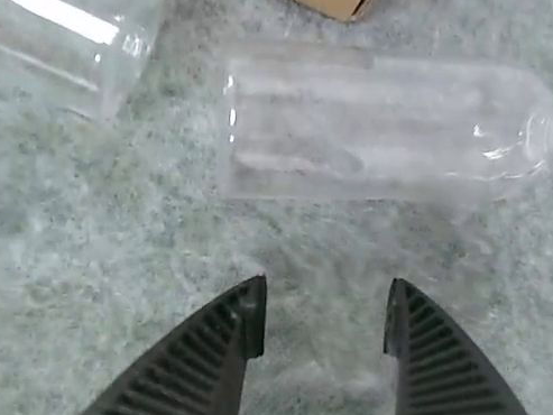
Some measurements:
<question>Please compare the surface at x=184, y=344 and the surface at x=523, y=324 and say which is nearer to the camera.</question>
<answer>surface at x=184, y=344</answer>
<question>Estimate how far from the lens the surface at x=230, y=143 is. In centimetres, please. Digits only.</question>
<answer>15.5</answer>
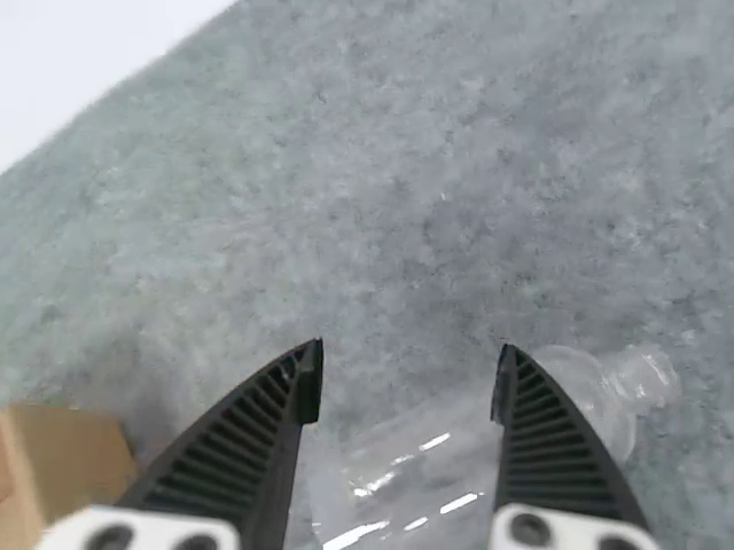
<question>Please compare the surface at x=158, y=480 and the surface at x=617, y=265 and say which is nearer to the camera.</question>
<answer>surface at x=158, y=480</answer>
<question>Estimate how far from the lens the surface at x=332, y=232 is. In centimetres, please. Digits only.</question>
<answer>26.0</answer>
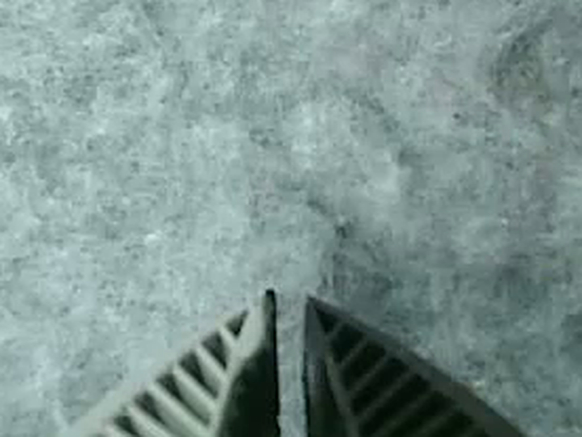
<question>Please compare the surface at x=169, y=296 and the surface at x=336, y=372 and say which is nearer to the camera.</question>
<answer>surface at x=336, y=372</answer>
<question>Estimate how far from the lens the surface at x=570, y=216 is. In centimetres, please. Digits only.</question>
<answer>14.3</answer>
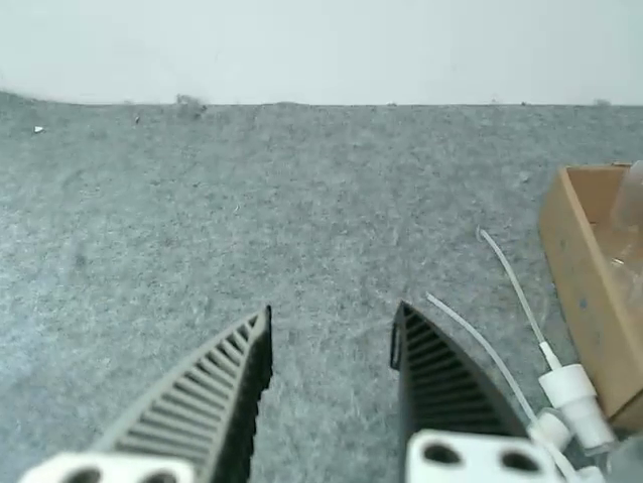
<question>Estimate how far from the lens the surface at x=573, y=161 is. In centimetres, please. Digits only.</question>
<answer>33.1</answer>
